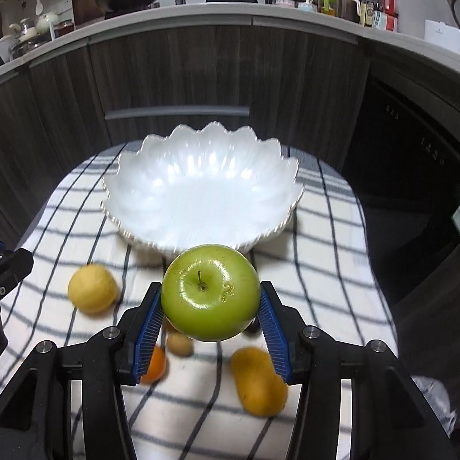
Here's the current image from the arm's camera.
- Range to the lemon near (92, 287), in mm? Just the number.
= 227
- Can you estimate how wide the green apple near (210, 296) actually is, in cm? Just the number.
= 4.4
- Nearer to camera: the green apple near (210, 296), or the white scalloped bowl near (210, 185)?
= green apple
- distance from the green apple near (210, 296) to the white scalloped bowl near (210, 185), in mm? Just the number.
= 318
